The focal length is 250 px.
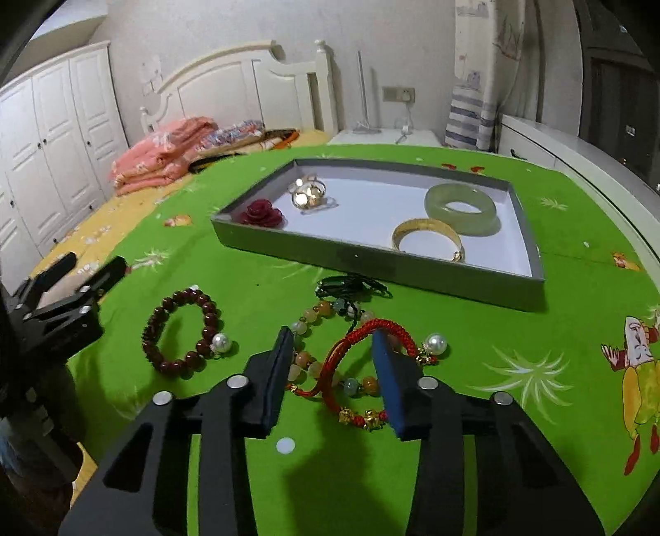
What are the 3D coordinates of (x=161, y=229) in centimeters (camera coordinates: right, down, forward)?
(-25.5, -6.5, 31.7)

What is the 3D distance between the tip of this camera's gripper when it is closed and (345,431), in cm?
4.9

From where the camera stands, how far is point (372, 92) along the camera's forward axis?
1110 mm

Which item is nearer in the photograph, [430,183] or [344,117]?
[430,183]

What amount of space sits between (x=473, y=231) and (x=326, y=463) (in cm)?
21.9

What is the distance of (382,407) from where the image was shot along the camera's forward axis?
12.1 centimetres

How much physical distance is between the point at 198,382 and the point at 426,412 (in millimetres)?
145

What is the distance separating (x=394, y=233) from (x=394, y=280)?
5.1 cm

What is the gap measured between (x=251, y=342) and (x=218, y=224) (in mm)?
126

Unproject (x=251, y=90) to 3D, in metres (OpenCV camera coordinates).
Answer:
(-0.483, -1.085, 1.175)

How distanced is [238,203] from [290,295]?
5.42 inches

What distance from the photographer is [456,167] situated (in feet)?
1.141

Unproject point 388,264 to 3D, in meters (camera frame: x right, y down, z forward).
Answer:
(0.039, -0.005, 0.175)

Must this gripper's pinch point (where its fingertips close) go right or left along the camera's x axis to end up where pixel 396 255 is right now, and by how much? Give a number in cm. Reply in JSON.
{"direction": "right", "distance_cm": 4.1}

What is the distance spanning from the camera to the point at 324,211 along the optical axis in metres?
0.271

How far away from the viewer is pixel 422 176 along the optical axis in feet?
0.921

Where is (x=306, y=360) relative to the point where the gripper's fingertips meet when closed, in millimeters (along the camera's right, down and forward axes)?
(-16, 16, 15)

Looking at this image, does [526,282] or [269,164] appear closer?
[526,282]

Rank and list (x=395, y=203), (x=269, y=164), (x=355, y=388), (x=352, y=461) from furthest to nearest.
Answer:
(x=269, y=164), (x=395, y=203), (x=355, y=388), (x=352, y=461)

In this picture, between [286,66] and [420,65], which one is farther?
[286,66]

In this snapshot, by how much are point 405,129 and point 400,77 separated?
0.313 m

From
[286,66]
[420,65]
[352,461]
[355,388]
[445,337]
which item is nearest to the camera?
[352,461]

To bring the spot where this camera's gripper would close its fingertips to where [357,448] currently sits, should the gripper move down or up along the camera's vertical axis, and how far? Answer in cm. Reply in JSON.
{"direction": "down", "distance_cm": 5.4}

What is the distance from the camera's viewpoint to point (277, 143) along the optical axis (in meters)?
1.115

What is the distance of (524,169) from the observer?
13.50 inches

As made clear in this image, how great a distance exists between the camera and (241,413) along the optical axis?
65mm

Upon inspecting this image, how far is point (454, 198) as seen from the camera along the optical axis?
0.250 meters
